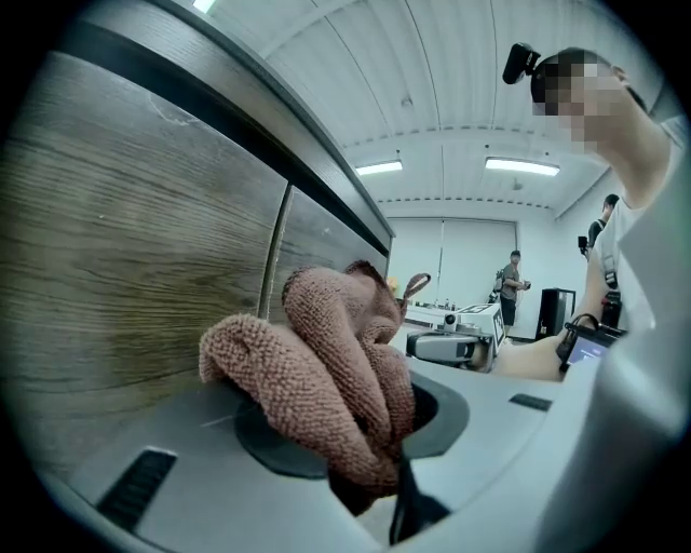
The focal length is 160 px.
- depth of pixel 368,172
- Estimated at 2.48 m.
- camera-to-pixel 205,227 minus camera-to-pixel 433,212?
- My estimate is -3.18 m.
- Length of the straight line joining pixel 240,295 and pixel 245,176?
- Just about 0.10 m.
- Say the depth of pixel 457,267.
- Pixel 457,267 sits about 2.98 m away.
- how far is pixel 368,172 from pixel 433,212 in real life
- Around 1.79 m, point to point.
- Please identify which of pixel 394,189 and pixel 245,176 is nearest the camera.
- Pixel 245,176 is closer.
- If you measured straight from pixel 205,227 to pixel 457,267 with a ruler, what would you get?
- That's roughly 3.73 m.
